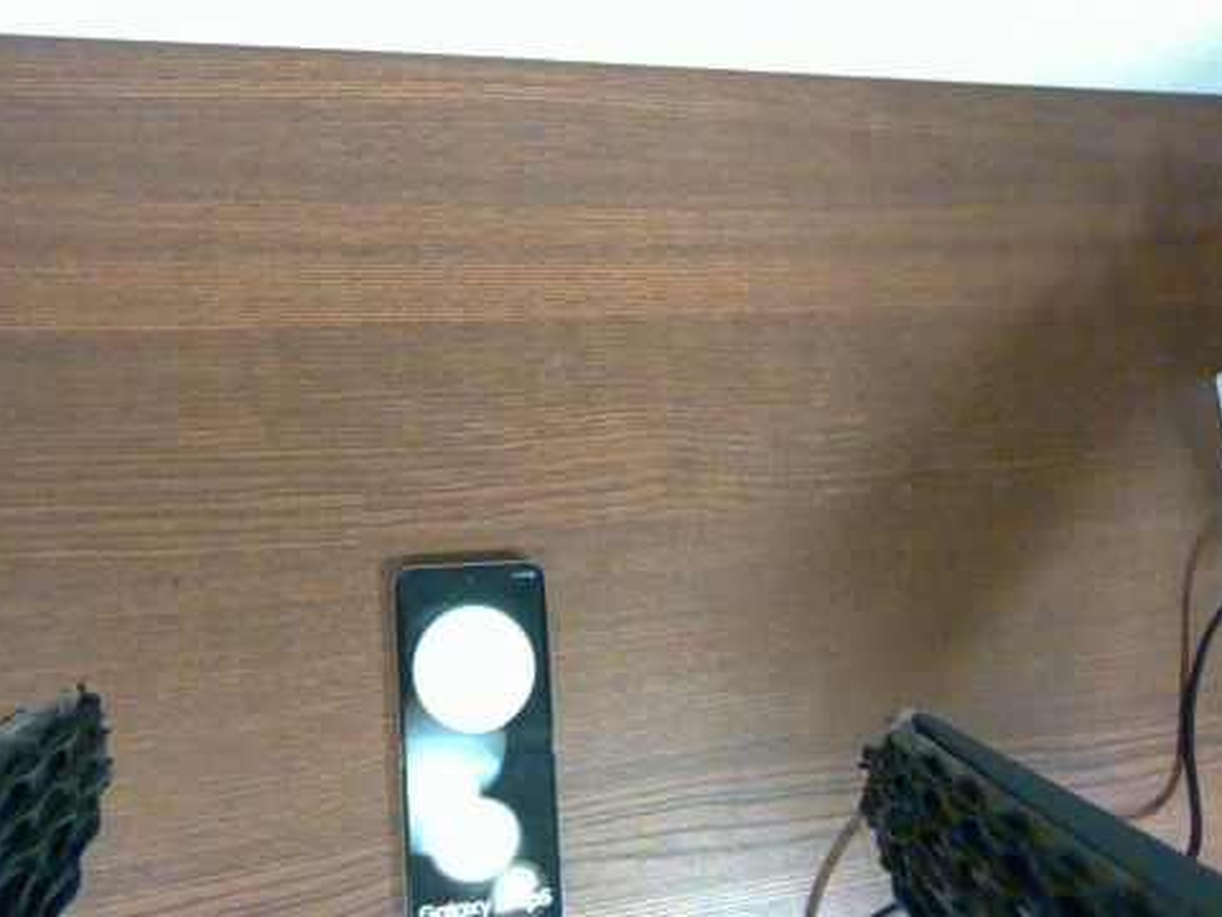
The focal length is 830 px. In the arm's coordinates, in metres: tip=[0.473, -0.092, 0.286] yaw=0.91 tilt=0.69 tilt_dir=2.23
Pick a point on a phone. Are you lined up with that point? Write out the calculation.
Phone: at (472, 627)
Spot straight below the gripper: (367, 664)
Error right in the image ≈ 0.047 m
Error up in the image ≈ 0.018 m
Image right, in the arm's axes = (cos(yaw), sin(yaw)) = (cos(0.91), sin(0.91)) = (0.614, 0.790)
Image up, in the arm's axes = (-sin(yaw), cos(yaw)) = (-0.790, 0.614)
Move = error right × image right + error up × image up = 0.047 × (0.614, 0.790) + 0.018 × (-0.790, 0.614) = (0.015, 0.048) m
Goal = tip + move = (0.473, -0.092) + (0.015, 0.048) = (0.488, -0.044) m
Distance to move = √(0.015² + 0.048²) = 0.050 m
Lined up (within 0.02 m)? 0.050 ≥ 0.02, so no
